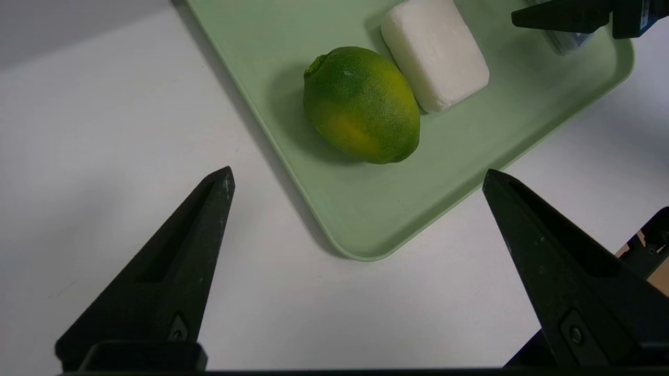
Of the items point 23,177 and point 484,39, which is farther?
point 484,39

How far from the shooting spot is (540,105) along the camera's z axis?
0.314 meters

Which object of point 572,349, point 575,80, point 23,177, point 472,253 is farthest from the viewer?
point 575,80

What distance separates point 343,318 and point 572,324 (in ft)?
0.598

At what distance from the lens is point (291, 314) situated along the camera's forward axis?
0.233m

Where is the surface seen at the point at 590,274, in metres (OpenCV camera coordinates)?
(0.059, 0.019, 0.076)

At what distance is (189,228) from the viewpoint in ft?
0.289

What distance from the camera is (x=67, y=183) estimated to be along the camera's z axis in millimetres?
203

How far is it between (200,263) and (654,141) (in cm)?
46.9

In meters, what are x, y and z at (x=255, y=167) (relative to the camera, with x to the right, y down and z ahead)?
(-0.055, -0.016, 0.236)

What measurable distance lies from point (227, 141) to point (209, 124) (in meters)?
0.016

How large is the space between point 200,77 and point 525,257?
222 mm

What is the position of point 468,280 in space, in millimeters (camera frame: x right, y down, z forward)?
(111, 74, 276)

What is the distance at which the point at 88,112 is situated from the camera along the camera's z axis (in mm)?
210

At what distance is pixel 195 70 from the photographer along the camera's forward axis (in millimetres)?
231

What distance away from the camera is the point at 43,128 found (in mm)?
202

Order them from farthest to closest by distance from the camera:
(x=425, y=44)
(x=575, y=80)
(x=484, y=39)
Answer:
(x=575, y=80), (x=484, y=39), (x=425, y=44)

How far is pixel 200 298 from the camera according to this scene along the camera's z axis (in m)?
0.088

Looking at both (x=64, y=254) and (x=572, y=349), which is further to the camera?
(x=64, y=254)

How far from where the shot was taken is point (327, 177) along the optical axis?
0.813ft

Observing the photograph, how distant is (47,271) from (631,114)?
52.2 centimetres

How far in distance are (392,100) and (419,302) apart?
0.157m

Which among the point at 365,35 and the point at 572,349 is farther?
the point at 365,35
